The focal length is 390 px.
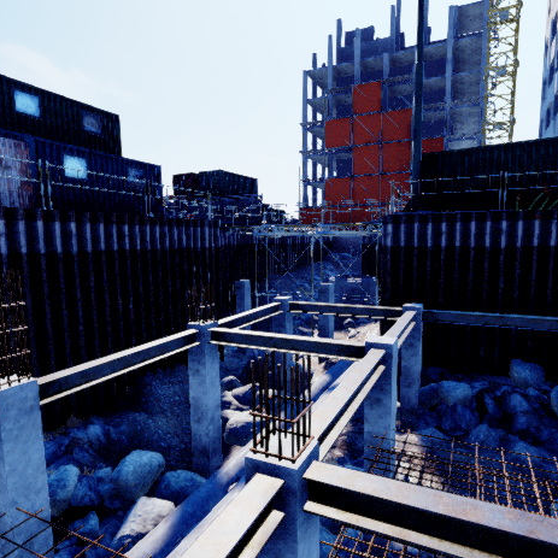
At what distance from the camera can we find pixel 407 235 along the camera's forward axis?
15011 mm

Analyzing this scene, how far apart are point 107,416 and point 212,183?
82.7ft

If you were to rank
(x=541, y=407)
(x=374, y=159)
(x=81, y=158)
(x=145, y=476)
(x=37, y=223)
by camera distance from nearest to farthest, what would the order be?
(x=145, y=476)
(x=37, y=223)
(x=541, y=407)
(x=81, y=158)
(x=374, y=159)

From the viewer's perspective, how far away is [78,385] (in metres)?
7.54

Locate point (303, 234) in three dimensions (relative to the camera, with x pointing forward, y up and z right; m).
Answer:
(25.41, 2.92, 1.65)

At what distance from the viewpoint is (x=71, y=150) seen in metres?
14.8

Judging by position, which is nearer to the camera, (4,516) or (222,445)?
(4,516)

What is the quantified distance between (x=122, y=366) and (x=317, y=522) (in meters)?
5.67

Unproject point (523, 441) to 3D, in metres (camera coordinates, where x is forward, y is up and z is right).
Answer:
(10.93, -4.80, 7.25)

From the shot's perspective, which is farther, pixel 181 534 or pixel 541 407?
pixel 541 407

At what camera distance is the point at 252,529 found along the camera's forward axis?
3559 millimetres

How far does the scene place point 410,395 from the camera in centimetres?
1302

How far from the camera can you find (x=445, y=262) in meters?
14.4

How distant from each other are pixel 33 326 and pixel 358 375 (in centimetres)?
941

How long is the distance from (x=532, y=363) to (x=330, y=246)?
3284 centimetres

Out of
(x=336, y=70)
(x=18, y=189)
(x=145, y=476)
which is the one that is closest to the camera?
(x=145, y=476)

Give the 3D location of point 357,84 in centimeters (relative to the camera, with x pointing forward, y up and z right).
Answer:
(5221, 2610, 1070)

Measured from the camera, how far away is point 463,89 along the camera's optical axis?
174ft

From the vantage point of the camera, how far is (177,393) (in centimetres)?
1512

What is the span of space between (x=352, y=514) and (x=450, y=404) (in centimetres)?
1038

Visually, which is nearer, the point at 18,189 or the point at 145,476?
the point at 145,476

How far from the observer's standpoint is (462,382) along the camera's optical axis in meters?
13.6

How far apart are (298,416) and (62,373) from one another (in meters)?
5.42
